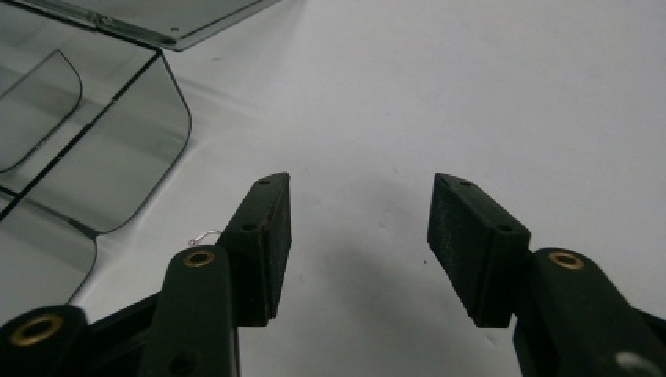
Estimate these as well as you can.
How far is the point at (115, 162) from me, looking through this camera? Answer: 5.8 inches
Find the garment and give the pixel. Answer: No garment in view
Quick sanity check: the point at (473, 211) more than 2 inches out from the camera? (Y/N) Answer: Y
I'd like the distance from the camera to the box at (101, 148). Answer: 5.9 inches
